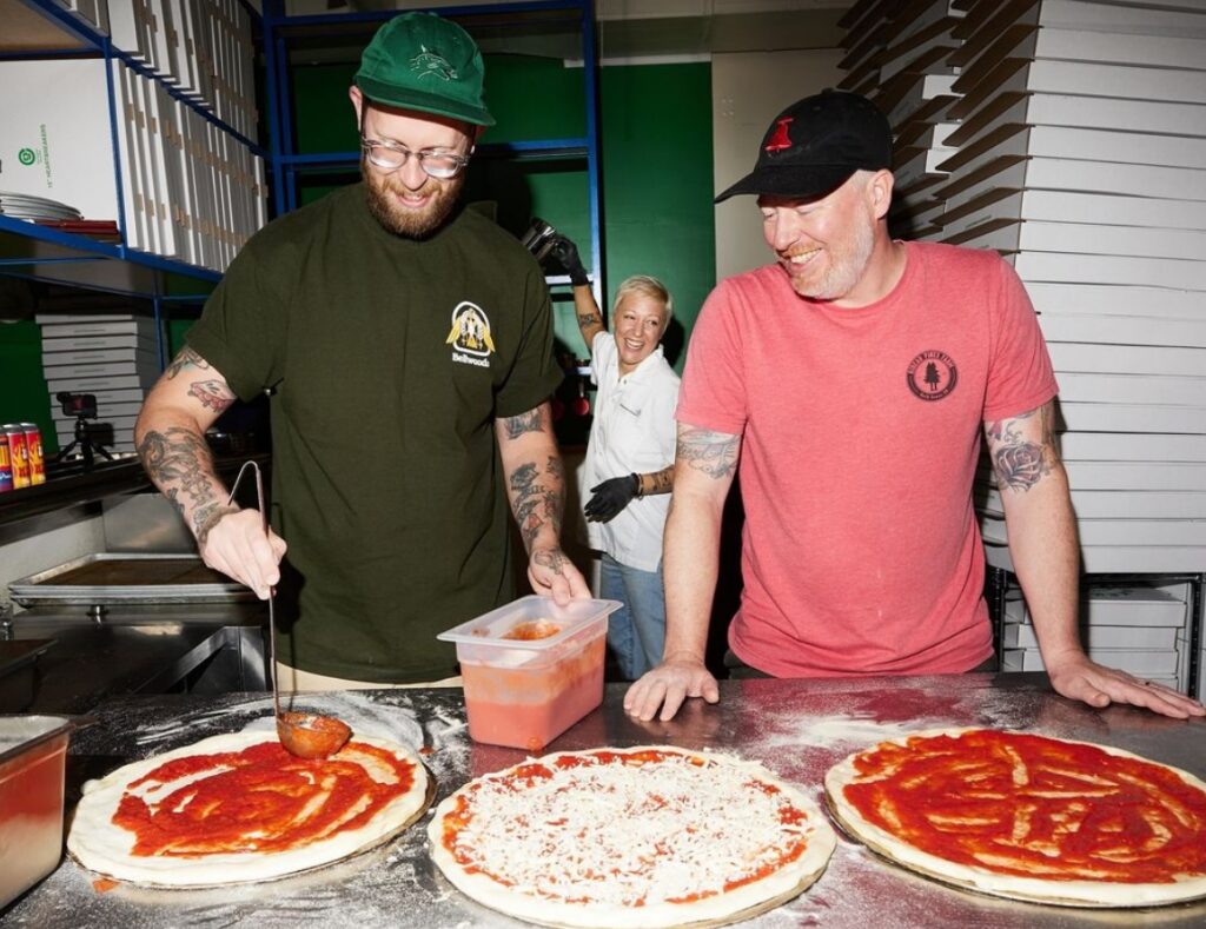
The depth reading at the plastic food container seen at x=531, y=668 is 1.26 m.
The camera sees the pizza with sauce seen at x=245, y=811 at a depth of 1.18 m.
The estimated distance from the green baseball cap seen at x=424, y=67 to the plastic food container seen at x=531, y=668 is 0.75 m.
